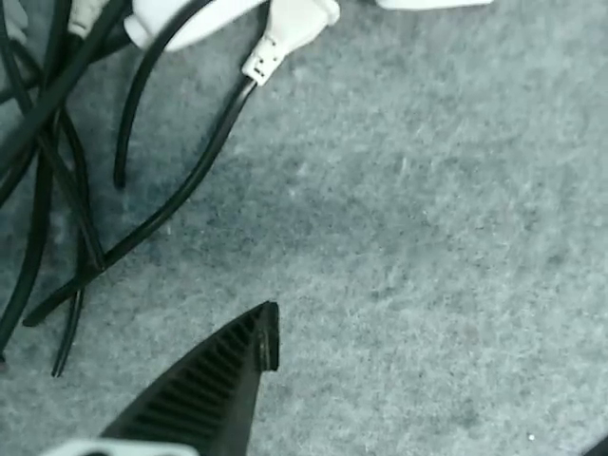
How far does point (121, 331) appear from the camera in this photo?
168mm

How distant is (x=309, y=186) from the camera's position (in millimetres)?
162

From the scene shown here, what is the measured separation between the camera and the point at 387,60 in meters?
0.16

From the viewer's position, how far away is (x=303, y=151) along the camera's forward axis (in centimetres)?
16.2

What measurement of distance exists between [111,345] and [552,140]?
18.6cm

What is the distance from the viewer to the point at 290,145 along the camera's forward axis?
0.16 m

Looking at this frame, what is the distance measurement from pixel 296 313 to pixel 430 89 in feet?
0.32

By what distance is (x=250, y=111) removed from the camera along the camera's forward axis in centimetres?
16.1

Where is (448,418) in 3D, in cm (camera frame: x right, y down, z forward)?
(5.3, 7.5, 17.0)

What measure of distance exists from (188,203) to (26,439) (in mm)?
118

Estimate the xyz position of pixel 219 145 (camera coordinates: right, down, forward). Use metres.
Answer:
(-0.036, -0.031, 0.161)

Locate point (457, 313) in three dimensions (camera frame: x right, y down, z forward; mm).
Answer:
(55, 33, 166)

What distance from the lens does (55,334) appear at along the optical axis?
0.554 feet

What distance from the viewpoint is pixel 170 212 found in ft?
0.53

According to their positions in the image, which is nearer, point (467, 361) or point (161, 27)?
point (161, 27)

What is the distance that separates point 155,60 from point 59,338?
0.11 m

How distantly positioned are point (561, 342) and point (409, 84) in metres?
0.12

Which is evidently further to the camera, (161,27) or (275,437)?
(275,437)

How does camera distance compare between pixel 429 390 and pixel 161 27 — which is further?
pixel 429 390

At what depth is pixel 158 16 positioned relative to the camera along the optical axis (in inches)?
5.56

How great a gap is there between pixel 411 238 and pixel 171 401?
0.11m
